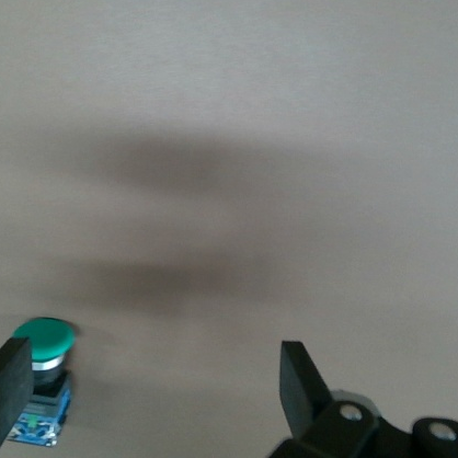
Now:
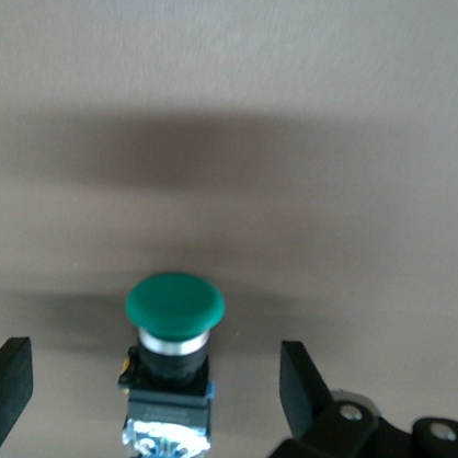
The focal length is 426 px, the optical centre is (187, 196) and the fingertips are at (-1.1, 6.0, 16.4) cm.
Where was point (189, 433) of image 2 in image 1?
[46, 421]
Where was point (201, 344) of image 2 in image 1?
[57, 363]
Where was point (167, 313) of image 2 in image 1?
[38, 344]
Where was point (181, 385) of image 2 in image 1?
[43, 389]
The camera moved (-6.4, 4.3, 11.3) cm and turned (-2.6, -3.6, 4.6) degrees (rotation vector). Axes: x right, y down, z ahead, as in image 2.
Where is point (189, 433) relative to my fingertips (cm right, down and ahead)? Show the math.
In image 1: (46, 421)
Lens distortion: small
With the camera's turn undone = (46, 421) rotated by (2.6, 3.6, -4.6) degrees = (95, 402)
Shift in x = 95 - 189 = -94 px
Pixels from centre = 95 - 187 = -92 px
Depth = (focal length * move right - pixels from centre * move ahead) / shift = (426 * (-6.4) - (-92) * 11.3) / (-94) = (-2726.4 - (-1039.6)) / (-94) = -1686.8 / (-94) = 17.9 cm
Right of the camera = (x - centre x) * depth / focal length = (189 - 187) * 17.9 / 426 = 0.1 cm
Down from the camera = (y - centre y) * depth / focal length = (433 - 196) * 17.9 / 426 = 10.0 cm
From the fingertips = (right, down, depth) - fingertips = (0.1, 10.0, 17.9) - (-1.1, 6.0, 16.4) = (1.2, 4.0, 1.5) cm
Would the fingertips close on that exact spot? no
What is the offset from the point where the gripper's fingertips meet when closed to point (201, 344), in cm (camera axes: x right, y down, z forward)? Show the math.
In image 1: (57, 363)
Lens distortion: small
With the camera's turn undone = (57, 363) rotated by (2.6, 3.6, -4.6) degrees = (100, 347)
Shift in x = 100 - 201 = -101 px
Pixels from centre = 100 - 187 = -87 px
Depth = (focal length * move right - pixels from centre * move ahead) / shift = (426 * (-6.4) - (-87) * 11.3) / (-101) = (-2726.4 - (-983.1)) / (-101) = -1743.3 / (-101) = 17.3 cm
Right of the camera = (x - centre x) * depth / focal length = (201 - 187) * 17.3 / 426 = 0.6 cm
Down from the camera = (y - centre y) * depth / focal length = (344 - 196) * 17.3 / 426 = 6.0 cm
From the fingertips = (right, down, depth) - fingertips = (0.6, 6.0, 17.3) - (-1.1, 6.0, 16.4) = (1.7, 0.0, 0.9) cm
Would the fingertips close on that exact spot? maybe
